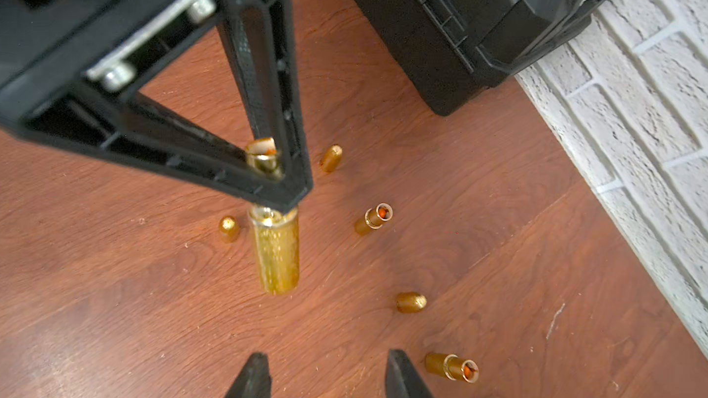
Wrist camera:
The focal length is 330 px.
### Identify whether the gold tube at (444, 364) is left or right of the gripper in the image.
Right.

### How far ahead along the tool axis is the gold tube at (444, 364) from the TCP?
14 cm.

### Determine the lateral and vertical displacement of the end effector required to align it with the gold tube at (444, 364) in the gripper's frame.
10 cm to the right; 19 cm down.

